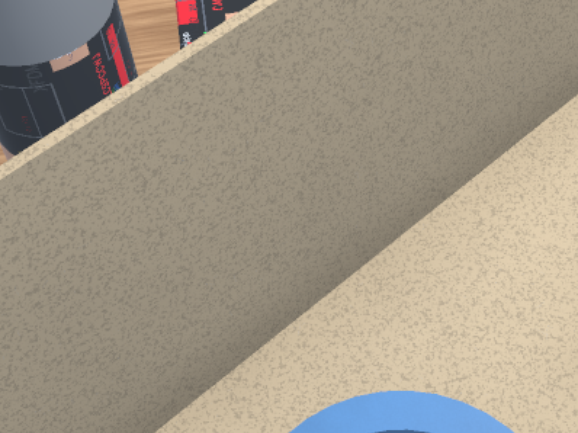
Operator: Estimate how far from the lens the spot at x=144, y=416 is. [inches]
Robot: 16.5 inches
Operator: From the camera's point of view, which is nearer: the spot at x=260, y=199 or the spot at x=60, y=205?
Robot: the spot at x=60, y=205
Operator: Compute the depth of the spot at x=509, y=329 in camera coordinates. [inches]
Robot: 17.5 inches
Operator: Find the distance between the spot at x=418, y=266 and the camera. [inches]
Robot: 18.3 inches
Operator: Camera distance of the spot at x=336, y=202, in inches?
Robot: 16.5 inches
